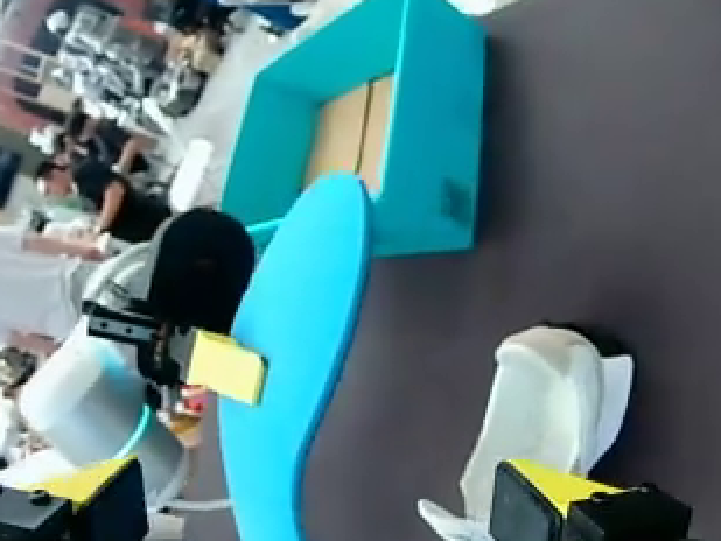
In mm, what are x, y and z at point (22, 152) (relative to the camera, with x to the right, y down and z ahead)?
(-4486, -1638, 5317)

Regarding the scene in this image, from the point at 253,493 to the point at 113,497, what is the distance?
136mm

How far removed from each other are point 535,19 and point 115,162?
10.925 ft

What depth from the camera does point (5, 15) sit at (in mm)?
4342

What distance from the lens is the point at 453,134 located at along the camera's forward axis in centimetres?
50.8

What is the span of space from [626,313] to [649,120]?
7.20 inches

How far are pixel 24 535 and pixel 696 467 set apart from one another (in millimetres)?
400

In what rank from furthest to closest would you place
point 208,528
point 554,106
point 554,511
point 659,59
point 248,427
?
point 208,528 > point 554,106 > point 659,59 > point 248,427 > point 554,511

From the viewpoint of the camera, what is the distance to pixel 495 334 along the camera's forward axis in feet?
1.533

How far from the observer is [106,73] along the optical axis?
3974 mm

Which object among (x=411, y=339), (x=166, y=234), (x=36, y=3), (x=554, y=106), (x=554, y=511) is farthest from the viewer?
(x=36, y=3)

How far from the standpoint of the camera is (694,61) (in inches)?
14.03

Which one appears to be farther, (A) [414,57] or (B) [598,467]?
(A) [414,57]

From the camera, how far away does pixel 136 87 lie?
4139mm

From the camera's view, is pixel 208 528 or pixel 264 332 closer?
pixel 264 332

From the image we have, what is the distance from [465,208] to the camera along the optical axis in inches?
20.11

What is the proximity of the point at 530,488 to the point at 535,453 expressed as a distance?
0.928ft

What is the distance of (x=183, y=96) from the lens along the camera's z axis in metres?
4.247

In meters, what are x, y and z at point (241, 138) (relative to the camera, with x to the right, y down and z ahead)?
(-0.185, -0.209, 0.740)

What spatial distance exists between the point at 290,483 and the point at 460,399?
1.071ft

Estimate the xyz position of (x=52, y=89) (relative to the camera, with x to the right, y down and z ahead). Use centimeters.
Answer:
(-397.1, -242.8, 520.4)

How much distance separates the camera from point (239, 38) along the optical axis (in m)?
3.967

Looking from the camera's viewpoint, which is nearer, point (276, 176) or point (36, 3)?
point (276, 176)
